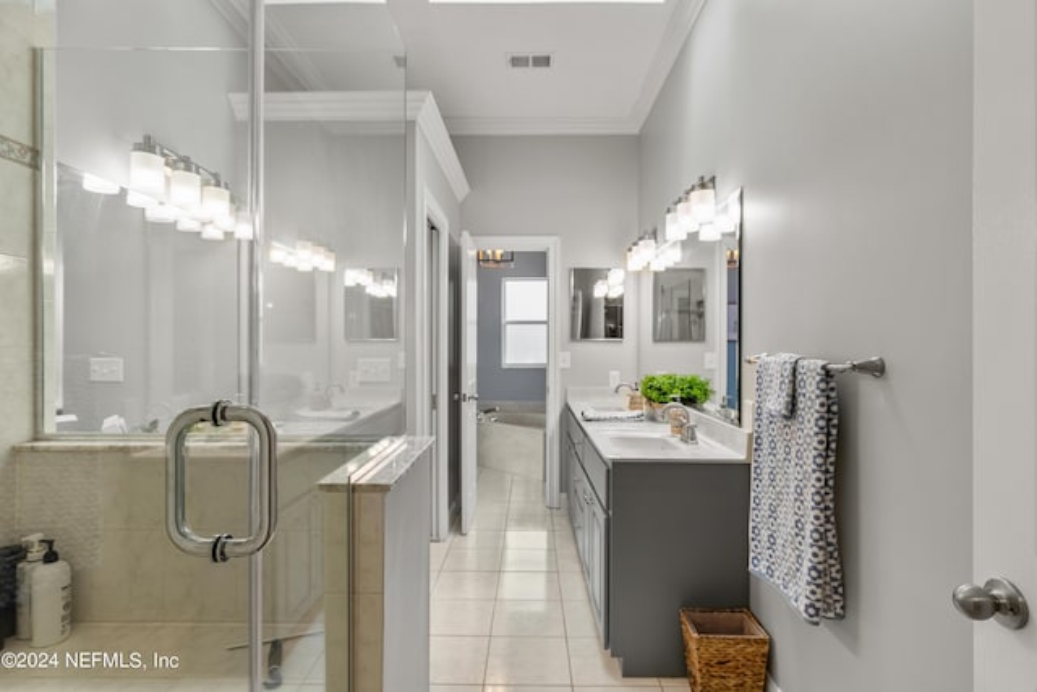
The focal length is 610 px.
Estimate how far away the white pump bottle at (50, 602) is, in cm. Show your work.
Opposite edges: (50, 544), (50, 646)
Actual span ~ 13.6 cm
Span in the image = 646 - 544 = 102 px
Depth = focal length * actual span / span in the image = 610 * 13.6 / 102 = 81.3 cm
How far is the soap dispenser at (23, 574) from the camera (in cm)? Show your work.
Opposite edges: (36, 533), (18, 639)
Actual span ~ 13.6 cm
Span in the image = sqrt((36 - 18)**2 + (639 - 533)**2) = 108 px
Depth = focal length * actual span / span in the image = 610 * 13.6 / 108 = 76.8 cm
